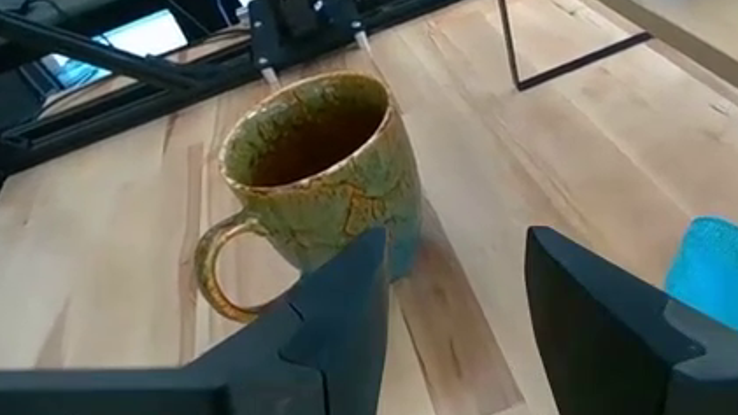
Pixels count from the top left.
would 0.3 m of forward travel leave the gripper short of the tan mug at column 321, row 188
(Y/N) N.
In this wrist-cam shot, is the tan mug at column 321, row 188 on the left or the right side of the fingers? Left.
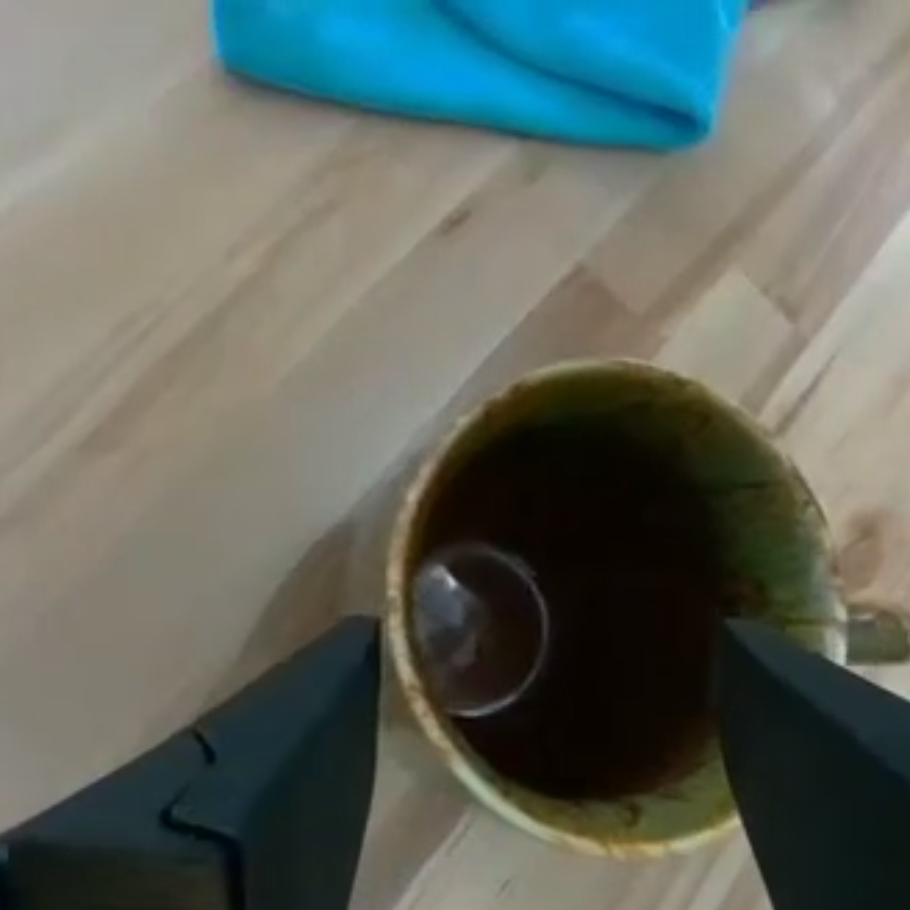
would 0.2 m of forward travel leave the gripper short of the brown mug at column 620, row 597
(Y/N) N.
In this wrist-cam shot, is the brown mug at column 620, row 597 on the left or the right side of the fingers? Right.
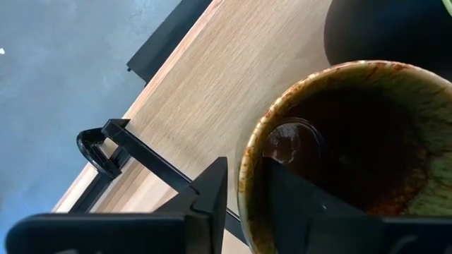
would 0.1 m of forward travel leave the gripper short of the tan-brown mug at column 353, row 142
(Y/N) N.
In this wrist-cam shot, is the tan-brown mug at column 353, row 142 on the left or the right side of the fingers? Right.
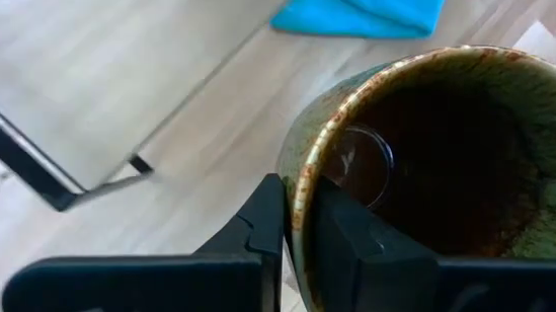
would 0.03 m of forward travel leave the gripper short of the mug at column 452, row 172
(Y/N) Y.
In this wrist-cam shot, is the mug at column 452, row 172 on the left or the right side of the fingers? Right.
